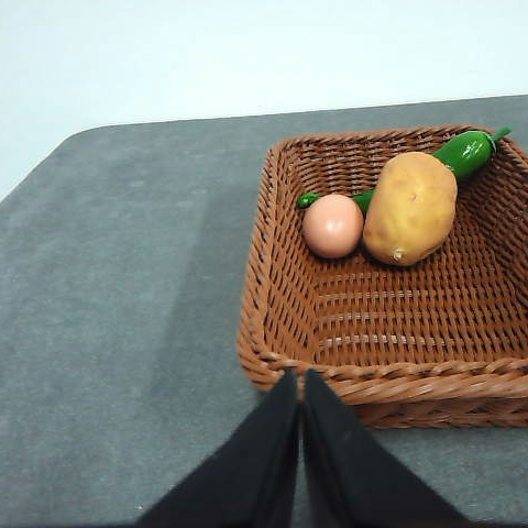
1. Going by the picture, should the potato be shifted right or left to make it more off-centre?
Right
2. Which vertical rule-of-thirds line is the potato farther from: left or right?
Left
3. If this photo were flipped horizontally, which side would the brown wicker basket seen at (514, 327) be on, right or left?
Left
